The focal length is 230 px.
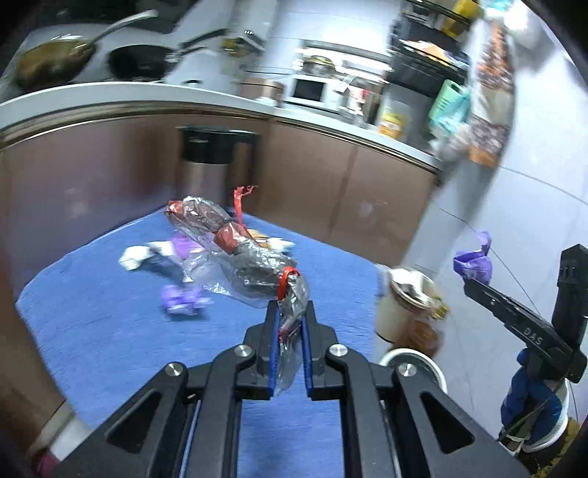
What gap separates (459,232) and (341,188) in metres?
0.636

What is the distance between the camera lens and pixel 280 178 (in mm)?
1182

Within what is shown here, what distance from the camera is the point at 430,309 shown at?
699 millimetres

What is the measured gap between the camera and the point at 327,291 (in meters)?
0.428

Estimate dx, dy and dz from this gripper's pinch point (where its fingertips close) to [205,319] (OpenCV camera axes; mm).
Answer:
(-126, 72, 178)

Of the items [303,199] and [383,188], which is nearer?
[383,188]

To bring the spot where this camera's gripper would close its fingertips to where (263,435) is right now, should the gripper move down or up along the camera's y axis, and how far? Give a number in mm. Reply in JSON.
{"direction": "down", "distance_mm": 172}

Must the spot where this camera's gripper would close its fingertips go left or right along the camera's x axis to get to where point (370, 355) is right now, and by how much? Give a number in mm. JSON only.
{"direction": "right", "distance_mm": 124}

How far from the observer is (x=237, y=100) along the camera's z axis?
0.687 m

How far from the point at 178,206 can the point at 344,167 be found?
1.039 m

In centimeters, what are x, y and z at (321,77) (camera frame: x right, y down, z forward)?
(22.2, -123.5, 128.5)

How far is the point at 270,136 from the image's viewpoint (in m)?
1.091

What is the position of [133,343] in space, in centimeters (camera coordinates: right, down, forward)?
(-21.4, 13.0, 23.2)

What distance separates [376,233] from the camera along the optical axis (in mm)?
1154

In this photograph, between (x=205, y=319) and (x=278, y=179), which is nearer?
(x=205, y=319)

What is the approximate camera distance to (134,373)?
19.9 cm

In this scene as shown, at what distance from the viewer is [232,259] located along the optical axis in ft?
0.441

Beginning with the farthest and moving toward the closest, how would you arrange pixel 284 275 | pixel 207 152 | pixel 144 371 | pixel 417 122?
1. pixel 417 122
2. pixel 207 152
3. pixel 144 371
4. pixel 284 275

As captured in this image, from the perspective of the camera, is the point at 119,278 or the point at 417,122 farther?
the point at 417,122

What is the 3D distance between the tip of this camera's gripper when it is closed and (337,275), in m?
0.367

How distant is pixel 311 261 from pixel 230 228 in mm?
377

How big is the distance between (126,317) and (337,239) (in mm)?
1115

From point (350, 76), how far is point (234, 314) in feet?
4.714

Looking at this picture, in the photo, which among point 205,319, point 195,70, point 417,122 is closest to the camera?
point 205,319

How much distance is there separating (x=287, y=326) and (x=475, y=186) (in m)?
1.052

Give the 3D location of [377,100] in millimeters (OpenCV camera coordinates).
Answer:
(603, -1016, 1236)

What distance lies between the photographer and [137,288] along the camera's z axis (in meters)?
0.313
